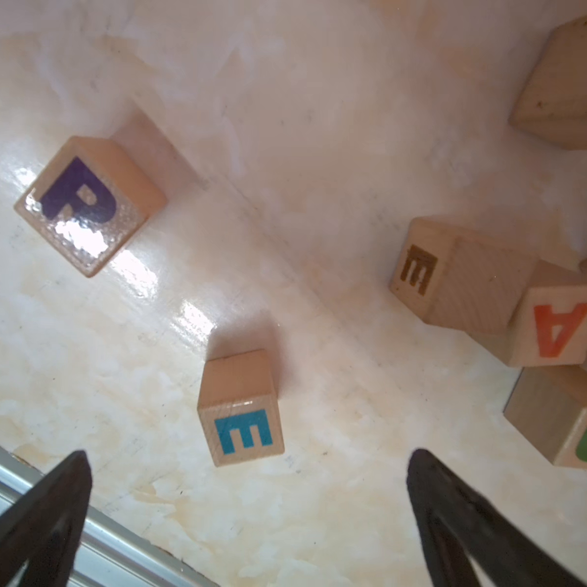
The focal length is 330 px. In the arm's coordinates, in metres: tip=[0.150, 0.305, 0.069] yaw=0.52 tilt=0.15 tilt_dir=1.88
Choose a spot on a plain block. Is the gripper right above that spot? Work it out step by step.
Plain block: pixel (461, 278)
Spot straight below the gripper: (245, 402)
Gap right in the image ≈ 0.072 m
Gap up in the image ≈ 0.047 m
Image right, in the arm's axes = (cos(yaw), sin(yaw)) = (cos(0.52), sin(0.52)) = (0.868, 0.497)
Image up, in the arm's axes = (-sin(yaw), cos(yaw)) = (-0.497, 0.868)
Move = gap right · image right + gap up · image up = 0.072 · (0.868, 0.497) + 0.047 · (-0.497, 0.868) = (0.039, 0.077) m
New position = tip + move = (0.150, 0.305) + (0.039, 0.077) = (0.189, 0.382) m
Length of the move = √(0.039² + 0.077²) = 0.086 m
Lined up (within 0.02 m)? 0.086 ≥ 0.02, so no
